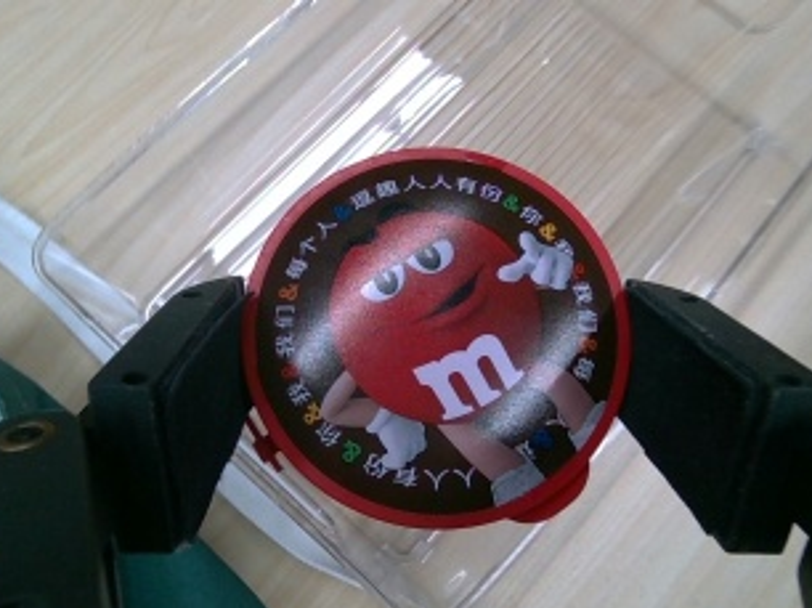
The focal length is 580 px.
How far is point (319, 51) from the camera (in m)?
0.271
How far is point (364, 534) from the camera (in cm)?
22.4
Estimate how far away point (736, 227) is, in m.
0.259
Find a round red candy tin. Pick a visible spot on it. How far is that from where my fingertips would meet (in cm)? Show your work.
Where the fingertips would meet: pixel (446, 329), depth ≈ 11.2 cm
Round red candy tin: pixel (436, 325), depth ≈ 9.0 cm
Ahead = object depth − fingertip depth = 9.0 − 11.2 = -2.2 cm
Right of the fingertips ≈ -0.3 cm
Down from the fingertips ≈ -0.1 cm
Straight-line distance = √(ahead² + right² + down²) = √((-2.2)² + (-0.3)² + (-0.1)²) = 2.2 cm
